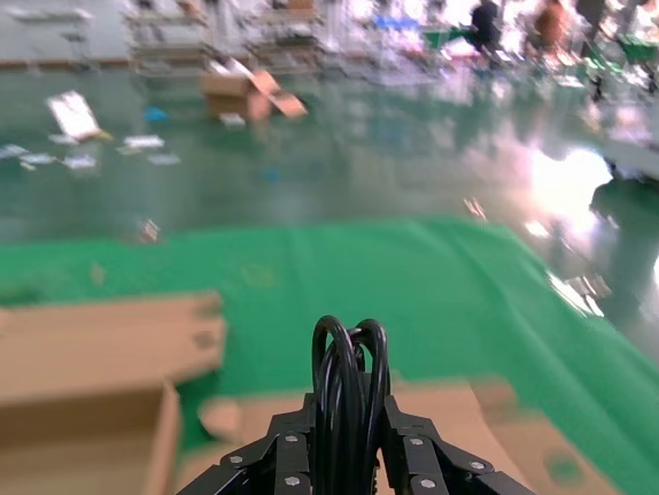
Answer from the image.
range to the surface at [201, 213]: 2.57 meters
the surface at [122, 176] depth (from camera): 3.05 meters
the surface at [305, 187] depth value: 2.95 meters
the surface at [363, 309] observed depth: 0.59 meters
the surface at [643, 163] depth estimate: 2.76 meters
the surface at [640, 397] camera depth: 0.46 meters
